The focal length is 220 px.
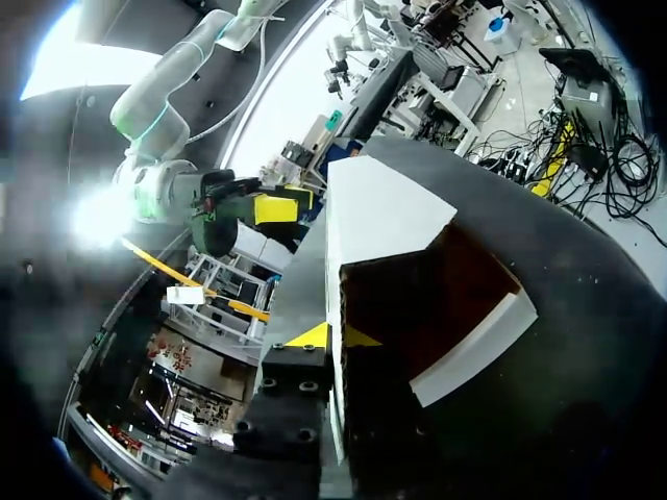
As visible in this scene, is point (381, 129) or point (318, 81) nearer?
point (381, 129)

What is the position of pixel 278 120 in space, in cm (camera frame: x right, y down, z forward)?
(-120.6, -266.1, 405.6)

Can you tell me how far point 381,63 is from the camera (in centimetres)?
279.7

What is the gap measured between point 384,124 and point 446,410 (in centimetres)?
143.5

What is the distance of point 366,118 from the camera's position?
107.5 cm

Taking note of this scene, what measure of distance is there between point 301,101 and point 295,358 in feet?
16.096

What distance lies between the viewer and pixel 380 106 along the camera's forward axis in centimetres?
104.6

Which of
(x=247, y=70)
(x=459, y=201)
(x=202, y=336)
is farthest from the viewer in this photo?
(x=247, y=70)

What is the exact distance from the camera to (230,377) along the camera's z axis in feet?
11.248

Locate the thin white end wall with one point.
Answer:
[335,302]

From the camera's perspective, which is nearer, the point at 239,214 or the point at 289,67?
the point at 239,214

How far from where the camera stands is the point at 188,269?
305.0 cm

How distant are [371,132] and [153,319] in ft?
12.539

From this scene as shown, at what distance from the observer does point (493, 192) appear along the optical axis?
0.132 meters

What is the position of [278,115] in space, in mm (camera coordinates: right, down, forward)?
(-1202, -2763, 3994)

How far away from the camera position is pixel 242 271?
3.634 metres

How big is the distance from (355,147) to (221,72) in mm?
3132

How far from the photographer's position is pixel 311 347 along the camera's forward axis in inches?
3.39
